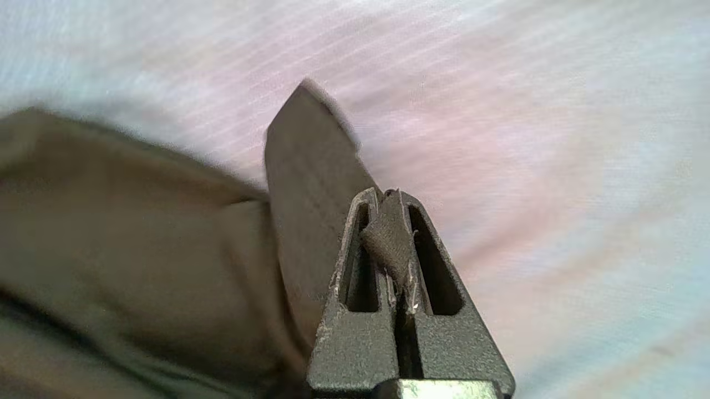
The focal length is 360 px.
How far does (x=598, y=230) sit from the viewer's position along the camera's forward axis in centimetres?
19.6

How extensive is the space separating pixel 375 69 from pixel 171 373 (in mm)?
185

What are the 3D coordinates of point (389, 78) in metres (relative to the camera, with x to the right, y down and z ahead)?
(0.016, -0.063, 0.182)

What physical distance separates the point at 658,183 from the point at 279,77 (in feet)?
0.688

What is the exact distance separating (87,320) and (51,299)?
0.73 inches

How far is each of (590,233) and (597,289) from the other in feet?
0.108

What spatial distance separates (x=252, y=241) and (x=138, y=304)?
6.2cm

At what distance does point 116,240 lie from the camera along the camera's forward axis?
0.170 meters

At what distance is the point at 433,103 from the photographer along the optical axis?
185 mm

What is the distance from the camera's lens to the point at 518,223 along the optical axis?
196 mm

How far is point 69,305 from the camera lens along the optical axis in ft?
0.547

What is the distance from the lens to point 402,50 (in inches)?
7.07

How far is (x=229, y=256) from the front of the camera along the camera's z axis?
0.175 metres

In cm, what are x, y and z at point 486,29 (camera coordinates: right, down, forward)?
(6.5, -8.7, 17.9)

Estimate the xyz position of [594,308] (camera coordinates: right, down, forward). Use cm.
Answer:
(13.4, 6.1, 20.1)

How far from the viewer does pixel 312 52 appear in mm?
179

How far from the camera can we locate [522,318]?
20.4 cm

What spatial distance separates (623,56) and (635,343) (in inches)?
6.22
